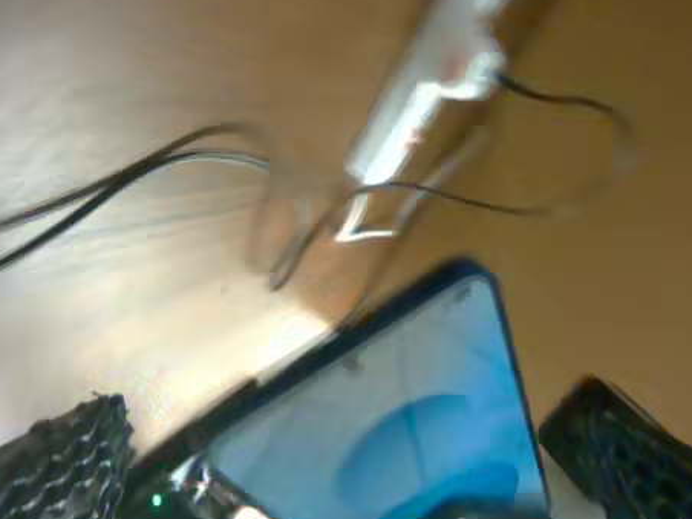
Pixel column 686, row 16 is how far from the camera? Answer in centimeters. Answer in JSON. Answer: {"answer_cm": 63}
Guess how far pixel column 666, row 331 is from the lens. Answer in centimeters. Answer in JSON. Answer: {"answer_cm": 70}
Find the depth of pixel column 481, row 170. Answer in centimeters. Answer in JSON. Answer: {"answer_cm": 80}
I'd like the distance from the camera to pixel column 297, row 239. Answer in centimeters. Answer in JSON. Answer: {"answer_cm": 42}
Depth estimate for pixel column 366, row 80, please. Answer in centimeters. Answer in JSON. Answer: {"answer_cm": 33}
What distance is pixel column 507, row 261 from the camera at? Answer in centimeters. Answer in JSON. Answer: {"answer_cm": 80}
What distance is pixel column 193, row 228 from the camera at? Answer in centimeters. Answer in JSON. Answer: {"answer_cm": 29}
